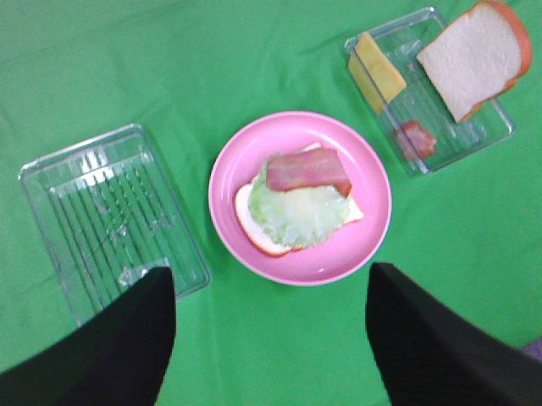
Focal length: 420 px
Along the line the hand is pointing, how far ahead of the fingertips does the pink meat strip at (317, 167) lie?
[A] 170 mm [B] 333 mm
[B] 333 mm
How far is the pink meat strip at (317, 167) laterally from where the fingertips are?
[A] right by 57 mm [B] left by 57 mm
[A] right by 57 mm
